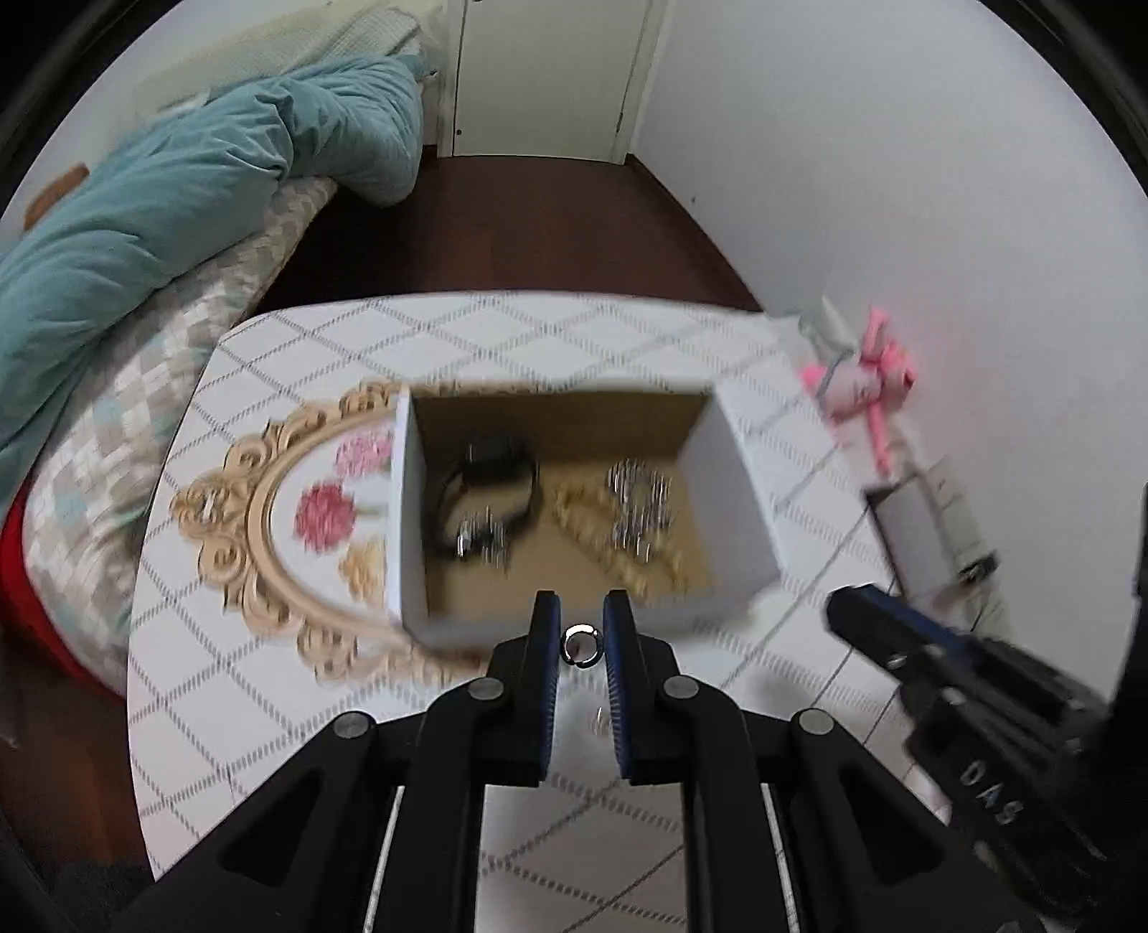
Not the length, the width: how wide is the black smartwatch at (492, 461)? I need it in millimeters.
I'd say 58 mm.

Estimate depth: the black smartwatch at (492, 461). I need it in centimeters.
Roughly 24.8 cm.

